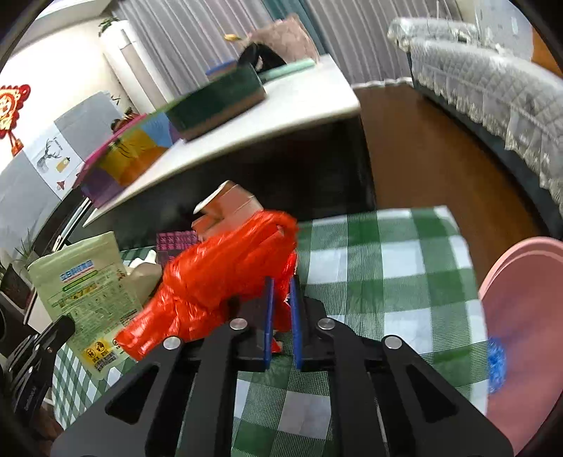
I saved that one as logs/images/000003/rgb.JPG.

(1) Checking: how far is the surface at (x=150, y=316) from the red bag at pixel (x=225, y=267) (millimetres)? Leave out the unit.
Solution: 64
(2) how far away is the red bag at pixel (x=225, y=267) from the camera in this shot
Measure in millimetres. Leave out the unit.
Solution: 110
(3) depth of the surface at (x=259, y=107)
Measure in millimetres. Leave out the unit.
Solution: 231
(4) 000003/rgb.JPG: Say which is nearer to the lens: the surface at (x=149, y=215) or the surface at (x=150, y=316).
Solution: surface at (x=150, y=316)
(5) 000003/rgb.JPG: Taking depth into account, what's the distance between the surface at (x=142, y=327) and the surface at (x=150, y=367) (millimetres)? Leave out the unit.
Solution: 72
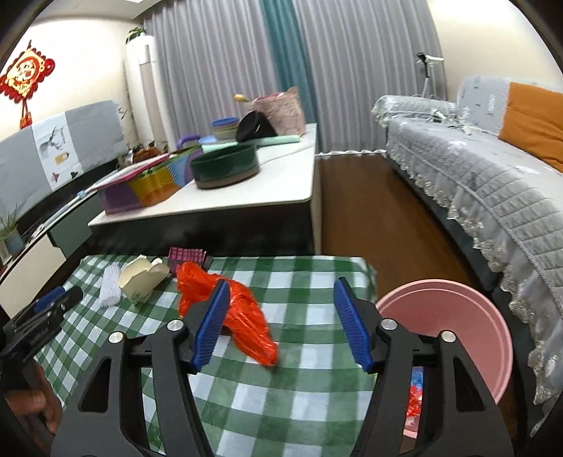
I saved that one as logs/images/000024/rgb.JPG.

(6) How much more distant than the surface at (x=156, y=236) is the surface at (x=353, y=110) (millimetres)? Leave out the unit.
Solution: 1404
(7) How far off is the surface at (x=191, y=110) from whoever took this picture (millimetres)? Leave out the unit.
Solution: 1947
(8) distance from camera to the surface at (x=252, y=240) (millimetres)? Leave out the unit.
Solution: 342
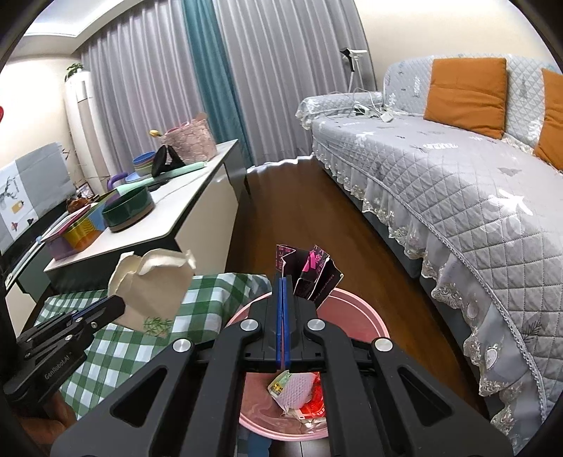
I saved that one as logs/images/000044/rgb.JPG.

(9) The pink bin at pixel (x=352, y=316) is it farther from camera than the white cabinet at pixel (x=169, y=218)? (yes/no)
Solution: No
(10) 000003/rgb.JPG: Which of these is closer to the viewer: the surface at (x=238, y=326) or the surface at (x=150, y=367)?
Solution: surface at (x=150, y=367)
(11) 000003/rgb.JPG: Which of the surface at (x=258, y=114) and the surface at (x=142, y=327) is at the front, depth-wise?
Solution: surface at (x=142, y=327)
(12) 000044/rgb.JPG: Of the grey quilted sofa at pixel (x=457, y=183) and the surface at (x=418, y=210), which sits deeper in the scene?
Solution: surface at (x=418, y=210)
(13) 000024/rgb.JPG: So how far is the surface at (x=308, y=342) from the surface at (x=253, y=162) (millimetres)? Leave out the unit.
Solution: 331
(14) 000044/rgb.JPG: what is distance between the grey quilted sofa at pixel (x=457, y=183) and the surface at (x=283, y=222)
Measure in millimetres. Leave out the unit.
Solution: 880
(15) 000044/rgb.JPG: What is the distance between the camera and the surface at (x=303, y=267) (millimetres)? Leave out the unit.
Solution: 136
